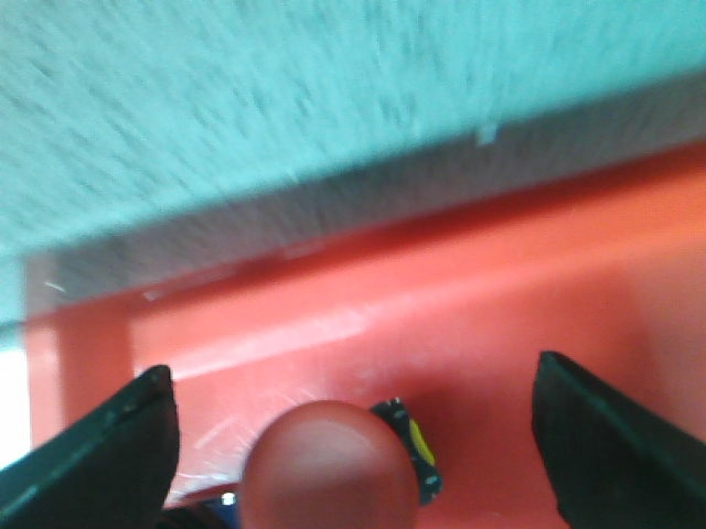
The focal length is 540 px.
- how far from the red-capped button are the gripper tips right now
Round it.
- 2 cm
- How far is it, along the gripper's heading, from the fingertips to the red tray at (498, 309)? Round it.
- 6 cm
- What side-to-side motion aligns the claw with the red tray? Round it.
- 5 cm right
